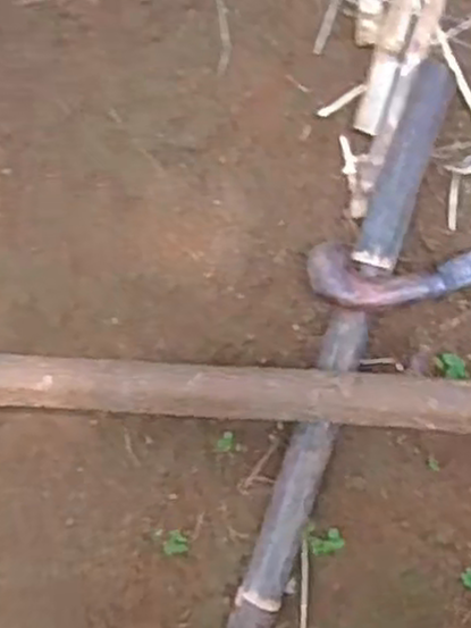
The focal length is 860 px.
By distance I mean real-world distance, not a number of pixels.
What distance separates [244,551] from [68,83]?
55.6 cm

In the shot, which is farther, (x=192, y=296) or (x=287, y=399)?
(x=192, y=296)

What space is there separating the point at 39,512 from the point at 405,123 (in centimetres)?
59.4

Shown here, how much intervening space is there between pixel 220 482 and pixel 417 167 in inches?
16.14

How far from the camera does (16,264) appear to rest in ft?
3.291

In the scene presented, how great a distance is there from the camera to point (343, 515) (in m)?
0.959

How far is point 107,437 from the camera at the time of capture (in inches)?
38.73

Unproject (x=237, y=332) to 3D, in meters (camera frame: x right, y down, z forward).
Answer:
(0.003, 0.019, 0.965)

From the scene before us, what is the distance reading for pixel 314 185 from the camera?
3.100 feet

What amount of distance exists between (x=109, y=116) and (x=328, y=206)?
0.874 ft

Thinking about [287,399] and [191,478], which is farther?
[191,478]

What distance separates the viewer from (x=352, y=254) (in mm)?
908

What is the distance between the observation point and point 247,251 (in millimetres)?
959

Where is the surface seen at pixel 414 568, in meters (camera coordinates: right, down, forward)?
(0.194, 0.272, 0.943)

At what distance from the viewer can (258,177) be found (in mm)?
957

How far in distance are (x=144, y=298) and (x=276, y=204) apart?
0.183m

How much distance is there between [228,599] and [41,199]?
490 millimetres

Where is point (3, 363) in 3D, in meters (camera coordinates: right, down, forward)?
(-0.238, 0.050, 0.923)

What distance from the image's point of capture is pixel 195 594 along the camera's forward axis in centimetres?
99.6

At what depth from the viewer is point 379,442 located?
948 millimetres

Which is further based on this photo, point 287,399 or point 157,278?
point 157,278
